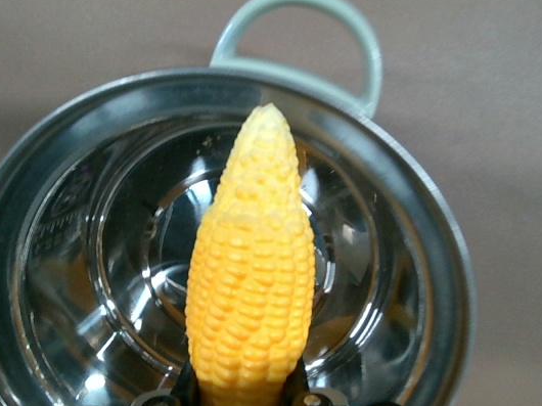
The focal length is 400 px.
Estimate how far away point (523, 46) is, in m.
0.265
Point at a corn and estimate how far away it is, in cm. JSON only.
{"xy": [253, 265], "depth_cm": 12.1}
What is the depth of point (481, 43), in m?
0.265
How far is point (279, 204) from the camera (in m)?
0.125
